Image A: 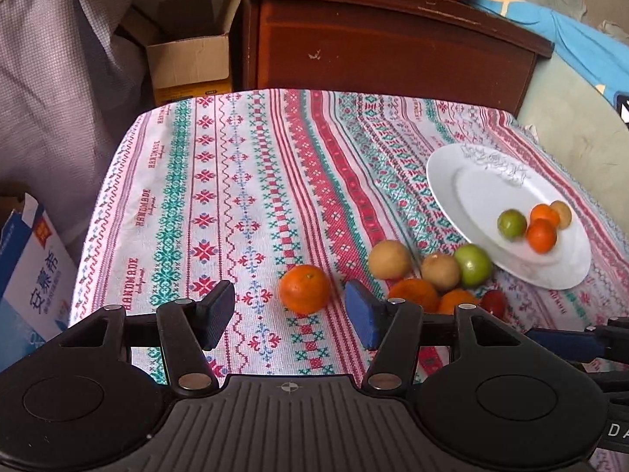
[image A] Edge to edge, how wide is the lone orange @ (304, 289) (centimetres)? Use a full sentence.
To fit around the lone orange @ (304, 289), the fingers should spread 3.0 cm.
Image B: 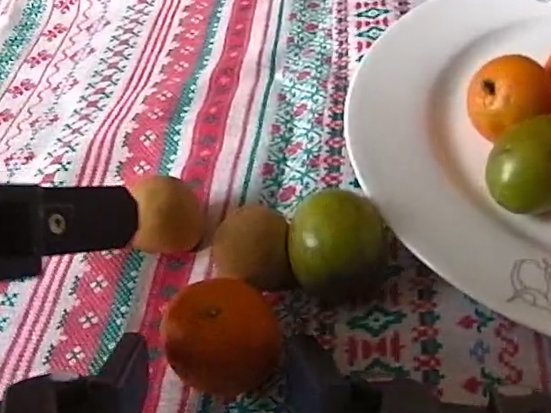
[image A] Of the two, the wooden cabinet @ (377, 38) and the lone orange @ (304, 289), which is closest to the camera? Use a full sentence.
For the wooden cabinet @ (377, 38) versus the lone orange @ (304, 289), closer to the camera is the lone orange.
